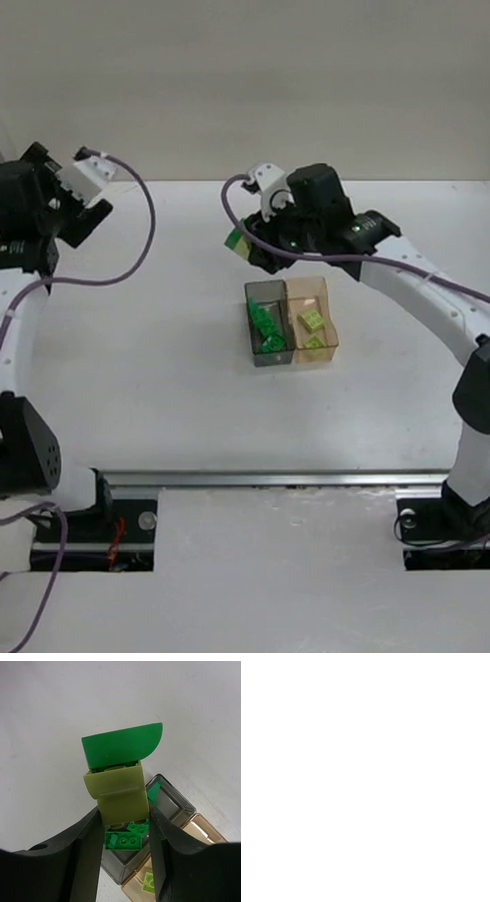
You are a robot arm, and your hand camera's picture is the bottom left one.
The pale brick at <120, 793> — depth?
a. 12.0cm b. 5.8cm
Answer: a
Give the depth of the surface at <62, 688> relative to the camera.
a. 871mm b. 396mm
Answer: b
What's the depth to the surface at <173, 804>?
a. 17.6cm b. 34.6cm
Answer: b
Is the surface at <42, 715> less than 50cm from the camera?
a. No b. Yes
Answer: b
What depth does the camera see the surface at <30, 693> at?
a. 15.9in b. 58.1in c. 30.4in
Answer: a
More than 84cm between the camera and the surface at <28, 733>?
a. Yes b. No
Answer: b
